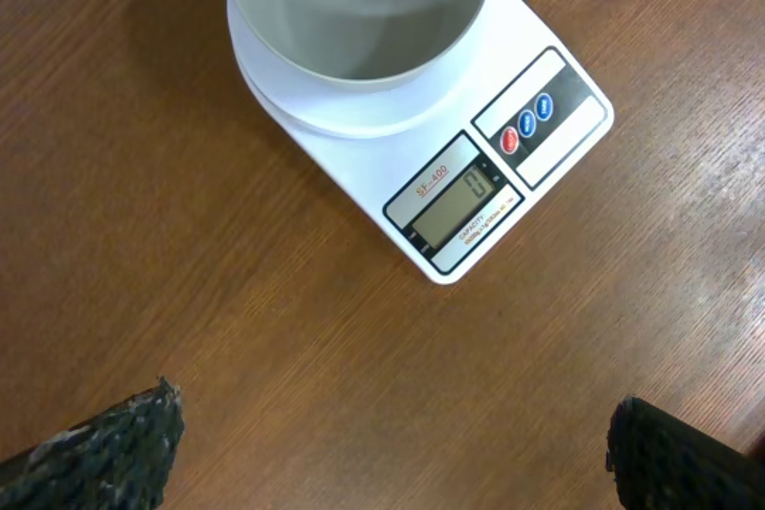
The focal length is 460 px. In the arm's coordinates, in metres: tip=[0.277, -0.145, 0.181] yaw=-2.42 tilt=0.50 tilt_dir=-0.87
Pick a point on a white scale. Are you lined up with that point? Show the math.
White scale: at (448, 149)
Where the gripper would land: (398, 321)
Error right in the picture ≈ 0.028 m
Error up in the picture ≈ 0.103 m
Picture right, in the arm's axes = (cos(yaw), sin(yaw)) = (cos(-2.42), sin(-2.42)) = (-0.751, -0.661)
Picture up, in the arm's axes = (-sin(yaw), cos(yaw)) = (0.661, -0.751)
Move = error right · picture right + error up · picture up = 0.028 · (-0.751, -0.661) + 0.103 · (0.661, -0.751) = (0.047, -0.096) m
Target = tip + move = (0.277, -0.145) + (0.047, -0.096) = (0.324, -0.241) m
Distance to move = √(0.047² + (-0.096)²) = 0.107 m
Lined up (within 0.02 m)? 0.107 ≥ 0.02, so no
